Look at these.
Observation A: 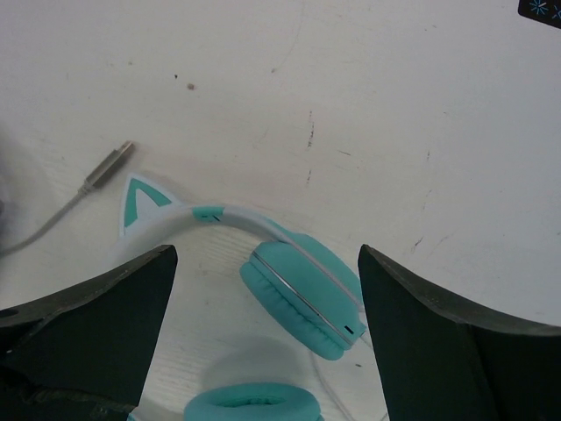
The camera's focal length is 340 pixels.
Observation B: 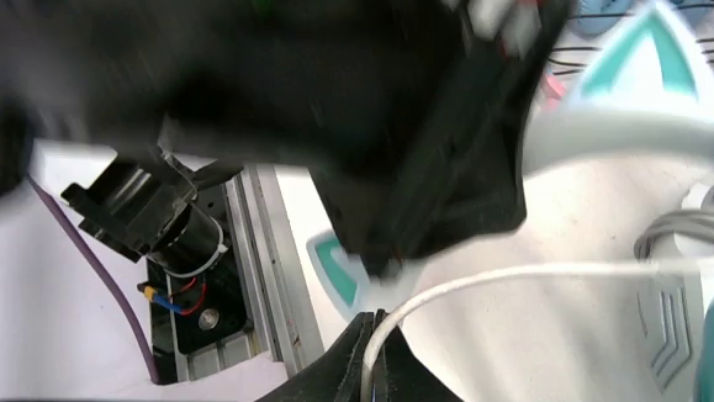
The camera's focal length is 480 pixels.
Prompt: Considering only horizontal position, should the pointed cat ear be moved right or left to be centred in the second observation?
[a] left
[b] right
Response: [a]

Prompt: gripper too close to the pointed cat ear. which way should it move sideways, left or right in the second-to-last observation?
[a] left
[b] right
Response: [b]

